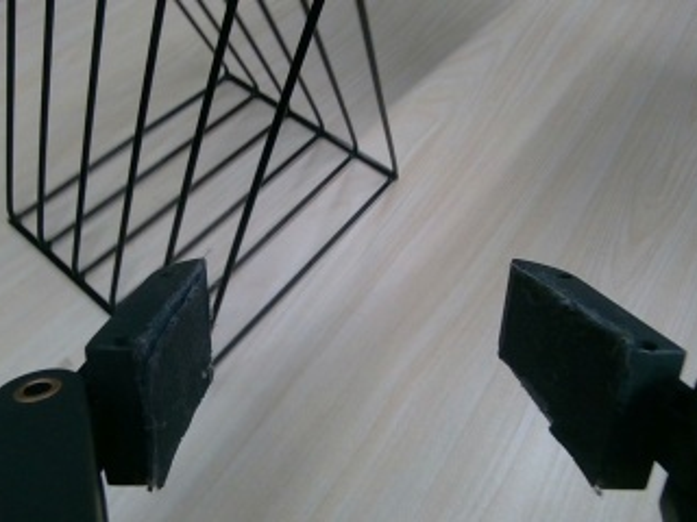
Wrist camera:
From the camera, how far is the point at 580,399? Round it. Approx. 8 centimetres.
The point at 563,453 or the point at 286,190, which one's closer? The point at 563,453.
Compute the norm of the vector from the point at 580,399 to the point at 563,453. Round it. Approx. 20 centimetres.
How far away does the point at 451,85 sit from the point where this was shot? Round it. Approx. 39 centimetres.
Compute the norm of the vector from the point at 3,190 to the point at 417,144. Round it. Approx. 28 centimetres.
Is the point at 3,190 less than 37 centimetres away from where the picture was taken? Yes.
